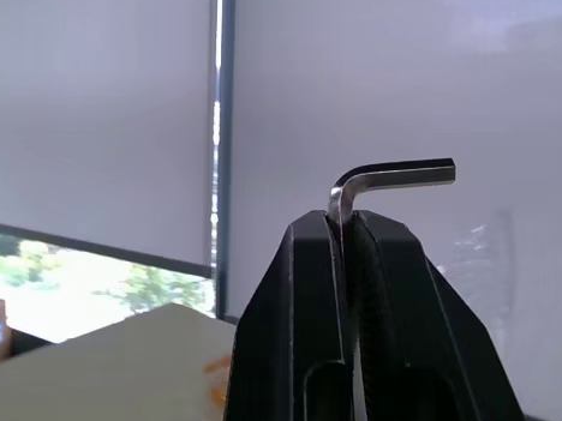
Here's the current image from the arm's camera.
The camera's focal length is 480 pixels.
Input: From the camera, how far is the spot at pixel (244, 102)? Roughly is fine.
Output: 80 cm
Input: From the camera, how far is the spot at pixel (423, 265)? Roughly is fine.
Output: 7 cm
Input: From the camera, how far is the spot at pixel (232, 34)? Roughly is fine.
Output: 80 cm
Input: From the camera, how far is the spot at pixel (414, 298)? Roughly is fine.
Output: 7 cm
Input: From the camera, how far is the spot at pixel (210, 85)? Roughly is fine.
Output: 84 cm
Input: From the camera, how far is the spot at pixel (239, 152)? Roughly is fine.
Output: 83 cm
